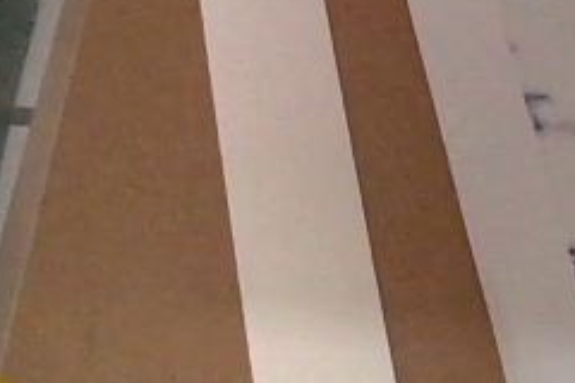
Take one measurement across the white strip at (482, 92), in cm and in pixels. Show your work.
Physical size: about 1.5 cm
Edges: (438, 105), (518, 82)
Apparent size = sqrt((518 - 438)^2 + (105 - 82)^2) = 83 px
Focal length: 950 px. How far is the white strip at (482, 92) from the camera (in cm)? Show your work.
Distance from the camera = focal length * physical size / apparent size = 950 * 1.5 / 83 = 17.2 cm
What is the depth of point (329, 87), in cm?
18.3
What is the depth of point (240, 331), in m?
0.171
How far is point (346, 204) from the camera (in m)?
0.175
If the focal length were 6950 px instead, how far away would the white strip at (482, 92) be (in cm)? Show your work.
Distance from the camera = focal length * physical size / apparent size = 6950 * 1.5 / 83 = 125.6 cm
